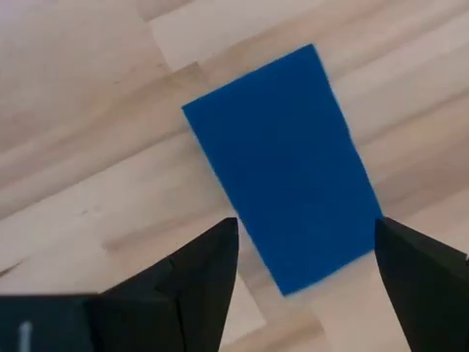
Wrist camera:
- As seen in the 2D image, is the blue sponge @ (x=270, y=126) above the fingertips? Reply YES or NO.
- YES
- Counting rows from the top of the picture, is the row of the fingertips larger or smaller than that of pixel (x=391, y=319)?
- smaller
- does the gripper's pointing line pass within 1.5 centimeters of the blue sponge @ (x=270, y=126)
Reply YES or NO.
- NO
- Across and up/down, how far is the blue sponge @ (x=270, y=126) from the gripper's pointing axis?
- left: 15 millimeters; up: 29 millimeters
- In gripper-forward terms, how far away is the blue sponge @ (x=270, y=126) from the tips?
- 44 millimeters
